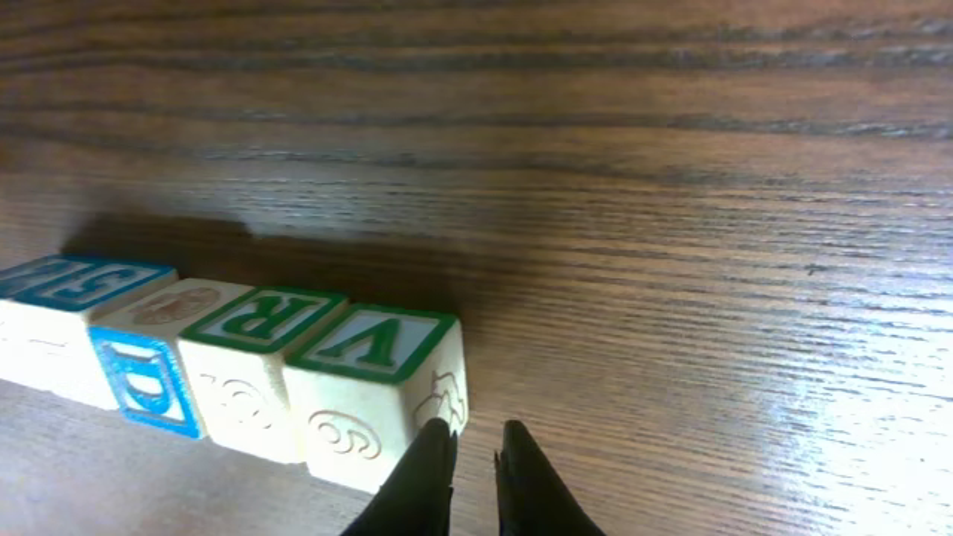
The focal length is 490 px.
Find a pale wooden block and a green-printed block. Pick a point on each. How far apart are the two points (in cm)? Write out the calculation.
Pale wooden block: at (134, 334), depth ≈ 11.4 cm
Green-printed block: at (378, 341), depth ≈ 10.6 cm
Difference across the image ≈ 6.0 cm
Depth difference = 11.4 - 10.6 = 0.8 cm
Straight-line distance = √(difference across the image² + depth difference²) = √(6.0² + 0.8²) = 6.1 cm
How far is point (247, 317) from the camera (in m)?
0.117
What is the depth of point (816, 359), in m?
0.090
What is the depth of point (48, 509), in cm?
25.9
